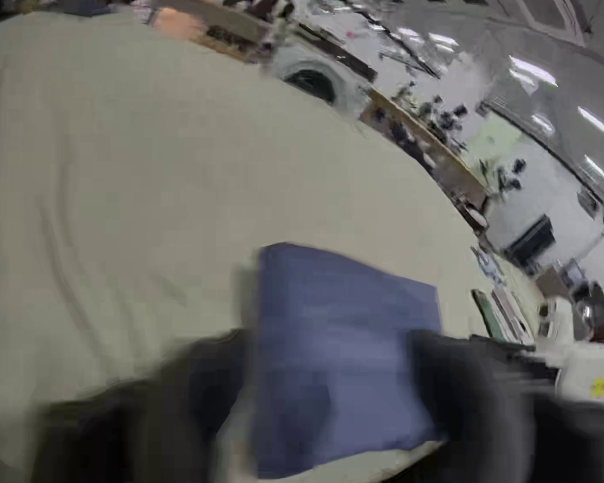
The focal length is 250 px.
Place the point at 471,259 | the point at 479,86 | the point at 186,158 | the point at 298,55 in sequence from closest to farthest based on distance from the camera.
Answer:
the point at 186,158
the point at 471,259
the point at 298,55
the point at 479,86

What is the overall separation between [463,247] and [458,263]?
168 millimetres

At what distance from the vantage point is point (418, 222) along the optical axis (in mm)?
562

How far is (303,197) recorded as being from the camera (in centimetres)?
35.3

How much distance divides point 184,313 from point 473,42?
26.853 feet

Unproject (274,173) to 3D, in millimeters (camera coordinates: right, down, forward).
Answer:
(-42, -100, 355)

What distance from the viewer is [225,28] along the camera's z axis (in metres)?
0.97

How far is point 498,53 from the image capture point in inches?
146.31

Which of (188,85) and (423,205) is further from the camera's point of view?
(423,205)

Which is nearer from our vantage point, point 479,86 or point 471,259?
point 471,259

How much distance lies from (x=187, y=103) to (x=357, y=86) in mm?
1211

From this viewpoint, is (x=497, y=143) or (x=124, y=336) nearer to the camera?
(x=124, y=336)

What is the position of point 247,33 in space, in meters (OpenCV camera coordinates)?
(-0.335, -1.121, 1.008)

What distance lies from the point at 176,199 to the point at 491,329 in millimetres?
605

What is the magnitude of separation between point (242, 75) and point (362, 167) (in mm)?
539

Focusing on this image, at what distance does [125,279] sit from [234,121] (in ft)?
1.17

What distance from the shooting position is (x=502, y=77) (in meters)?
4.15

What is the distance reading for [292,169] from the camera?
392 millimetres

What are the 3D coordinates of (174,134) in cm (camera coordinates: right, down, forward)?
(-17.9, -14.2, 28.9)

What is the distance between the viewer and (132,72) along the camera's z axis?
0.33 m

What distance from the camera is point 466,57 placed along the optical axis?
14.025 ft

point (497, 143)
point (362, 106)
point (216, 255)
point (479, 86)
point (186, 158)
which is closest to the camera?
point (216, 255)

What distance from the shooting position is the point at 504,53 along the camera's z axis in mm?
3642
